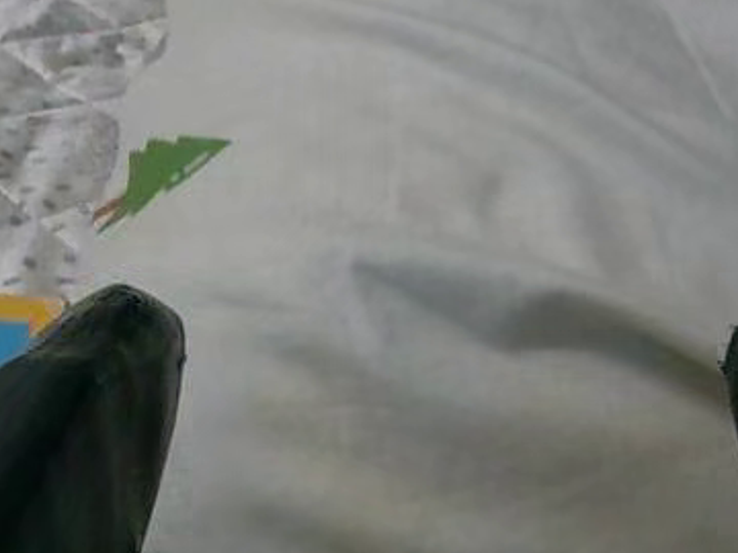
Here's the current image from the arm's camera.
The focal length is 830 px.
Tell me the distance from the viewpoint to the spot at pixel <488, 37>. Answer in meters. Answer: Seen from the camera, the spot at pixel <488, 37> lies at a depth of 0.252 meters.
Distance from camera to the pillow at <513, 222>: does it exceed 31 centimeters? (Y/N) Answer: N.
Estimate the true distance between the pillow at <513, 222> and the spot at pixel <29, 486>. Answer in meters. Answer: The estimated distance from the spot at pixel <29, 486> to the pillow at <513, 222> is 0.145 meters.
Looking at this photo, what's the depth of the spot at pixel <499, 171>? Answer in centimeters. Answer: From the viewpoint of this photo, the spot at pixel <499, 171> is 20.6 centimeters away.
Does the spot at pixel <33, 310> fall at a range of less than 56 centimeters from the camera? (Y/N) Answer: Y.
